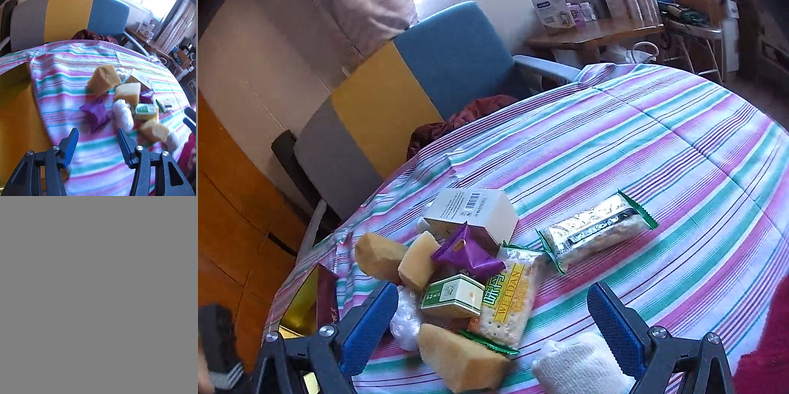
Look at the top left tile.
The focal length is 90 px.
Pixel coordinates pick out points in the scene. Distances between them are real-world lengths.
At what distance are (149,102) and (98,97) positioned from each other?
142 mm

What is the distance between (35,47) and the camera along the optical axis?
324 millimetres

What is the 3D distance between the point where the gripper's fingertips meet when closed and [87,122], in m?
0.07

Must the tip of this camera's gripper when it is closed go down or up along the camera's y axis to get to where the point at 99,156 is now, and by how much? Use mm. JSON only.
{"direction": "down", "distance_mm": 73}

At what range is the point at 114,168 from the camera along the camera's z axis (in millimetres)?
152

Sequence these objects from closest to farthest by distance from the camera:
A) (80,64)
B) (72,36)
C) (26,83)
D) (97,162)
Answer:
1. (97,162)
2. (26,83)
3. (80,64)
4. (72,36)

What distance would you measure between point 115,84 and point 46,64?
221 millimetres

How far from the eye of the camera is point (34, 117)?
167mm

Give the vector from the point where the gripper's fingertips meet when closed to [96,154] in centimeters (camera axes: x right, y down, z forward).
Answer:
(-0.4, 6.9, 3.4)

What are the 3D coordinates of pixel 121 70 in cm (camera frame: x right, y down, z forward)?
(7.3, -8.7, 27.4)

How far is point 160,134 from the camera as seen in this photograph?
165 millimetres

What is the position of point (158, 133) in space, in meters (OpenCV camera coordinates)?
(0.139, 0.078, 0.167)

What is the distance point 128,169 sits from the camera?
15.5 centimetres

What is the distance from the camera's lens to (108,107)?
23.3 cm

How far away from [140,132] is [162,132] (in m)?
0.06

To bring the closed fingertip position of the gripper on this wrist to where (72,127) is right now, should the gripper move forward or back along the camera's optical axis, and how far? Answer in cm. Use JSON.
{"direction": "forward", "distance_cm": 4.9}

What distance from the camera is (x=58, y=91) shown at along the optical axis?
0.21 meters

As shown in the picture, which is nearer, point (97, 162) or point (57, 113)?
point (97, 162)

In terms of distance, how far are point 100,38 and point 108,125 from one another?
0.53 m

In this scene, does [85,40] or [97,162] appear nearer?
[97,162]

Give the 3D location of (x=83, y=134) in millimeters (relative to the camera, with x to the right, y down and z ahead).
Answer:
(-30, 75, 178)

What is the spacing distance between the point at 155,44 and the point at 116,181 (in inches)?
58.87

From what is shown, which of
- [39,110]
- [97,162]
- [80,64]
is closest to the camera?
[97,162]

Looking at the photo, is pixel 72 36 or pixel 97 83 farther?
pixel 72 36

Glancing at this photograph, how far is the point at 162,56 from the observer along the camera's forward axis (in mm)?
837

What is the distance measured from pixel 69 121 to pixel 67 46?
11.33 inches

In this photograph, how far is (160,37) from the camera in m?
0.99
